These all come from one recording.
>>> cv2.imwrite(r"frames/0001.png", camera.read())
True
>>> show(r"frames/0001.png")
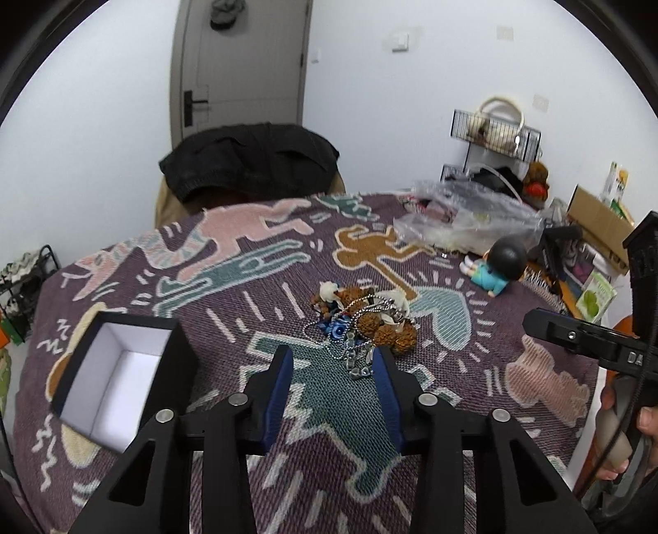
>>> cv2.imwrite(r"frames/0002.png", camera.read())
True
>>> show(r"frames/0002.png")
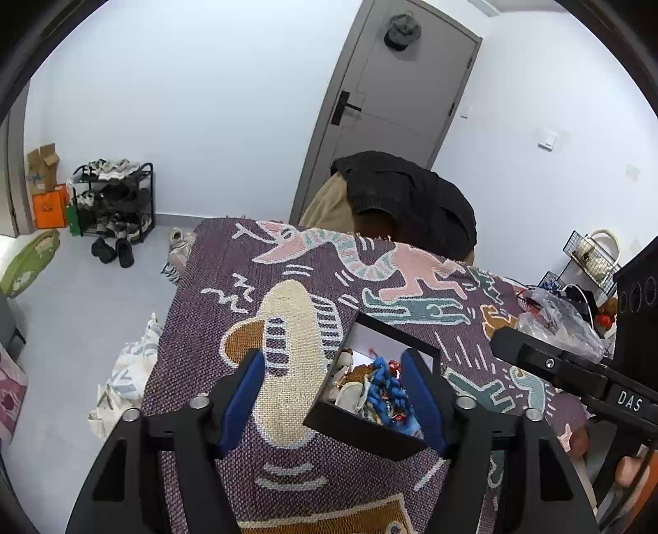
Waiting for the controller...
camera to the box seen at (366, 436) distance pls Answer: 18.3 cm
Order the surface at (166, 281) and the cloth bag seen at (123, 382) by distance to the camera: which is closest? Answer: the cloth bag seen at (123, 382)
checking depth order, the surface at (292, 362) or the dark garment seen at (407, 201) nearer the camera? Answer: the surface at (292, 362)
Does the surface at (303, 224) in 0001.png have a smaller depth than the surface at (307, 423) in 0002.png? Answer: no
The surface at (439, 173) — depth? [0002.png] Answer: 153.5 cm
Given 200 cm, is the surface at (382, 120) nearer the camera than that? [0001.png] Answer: yes
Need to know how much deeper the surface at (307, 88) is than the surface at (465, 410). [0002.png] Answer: 109.2 cm
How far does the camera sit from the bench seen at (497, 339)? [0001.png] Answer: 25.3 cm
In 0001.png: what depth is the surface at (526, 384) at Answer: 20.3 cm
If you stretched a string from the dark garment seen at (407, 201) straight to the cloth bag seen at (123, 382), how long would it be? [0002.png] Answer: 77.4 cm
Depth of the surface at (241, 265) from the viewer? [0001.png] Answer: 33.1 cm
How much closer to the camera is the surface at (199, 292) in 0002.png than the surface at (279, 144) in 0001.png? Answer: 30.2 cm
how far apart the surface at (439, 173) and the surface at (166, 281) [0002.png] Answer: 187.0 cm
